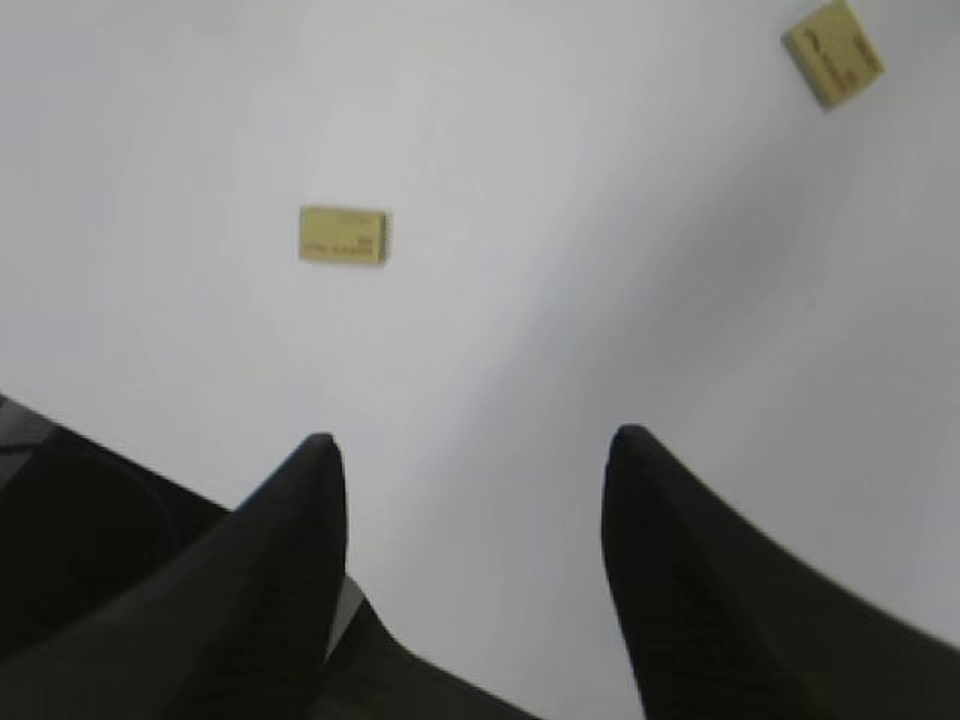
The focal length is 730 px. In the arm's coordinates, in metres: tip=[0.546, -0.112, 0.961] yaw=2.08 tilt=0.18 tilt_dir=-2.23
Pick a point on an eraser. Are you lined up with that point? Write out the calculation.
Eraser: at (831, 48)
Going straight down, the gripper lands at: (500, 277)
Error right in the picture ≈ 0.120 m
Error up in the picture ≈ 0.085 m
Picture right, in the arm's axes = (cos(yaw), sin(yaw)) = (cos(2.08), sin(2.08)) = (-0.487, 0.873)
Picture up, in the arm's axes = (-sin(yaw), cos(yaw)) = (-0.873, -0.487)
Move = error right * picture right + error up * picture up = 0.120 * (-0.487, 0.873) + 0.085 * (-0.873, -0.487) = (-0.133, 0.063) m
New position = tip + move = (0.546, -0.112) + (-0.133, 0.063) = (0.413, -0.049) m
Distance to move = sqrt((-0.133)^2 + 0.063^2) = 0.147 m
Lined up (within 0.02 m)? 0.147 >= 0.02, so no
